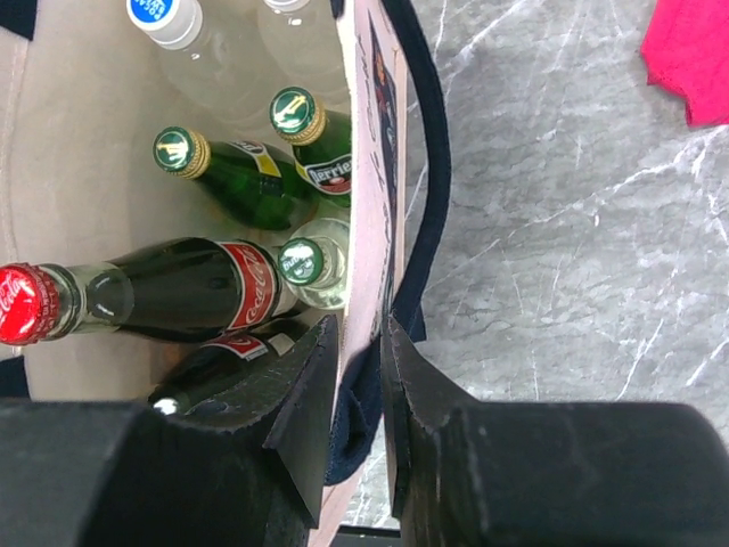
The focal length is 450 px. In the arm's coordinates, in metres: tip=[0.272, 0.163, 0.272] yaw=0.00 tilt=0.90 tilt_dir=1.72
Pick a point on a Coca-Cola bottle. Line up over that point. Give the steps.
Coca-Cola bottle: pixel (190, 290)
Going straight down, the gripper lands at: (366, 322)
Offset right in the picture ~ -0.102 m
Offset up in the picture ~ 0.009 m
Picture right, in the arm's axes = (cos(yaw), sin(yaw)) = (cos(0.00), sin(0.00)) = (1.000, 0.000)
Picture up, in the arm's axes = (-sin(yaw), cos(yaw)) = (0.000, 1.000)
Move = offset right * picture right + offset up * picture up = -0.102 * (1.000, 0.000) + 0.009 * (0.000, 1.000) = (-0.102, 0.009) m
Target = tip + move = (0.272, 0.163) + (-0.102, 0.009) = (0.170, 0.172) m
Length of the move = sqrt((-0.102)**2 + 0.009**2) = 0.102 m
Lined up before the move (within 0.02 m)? 0.102 >= 0.02, so no
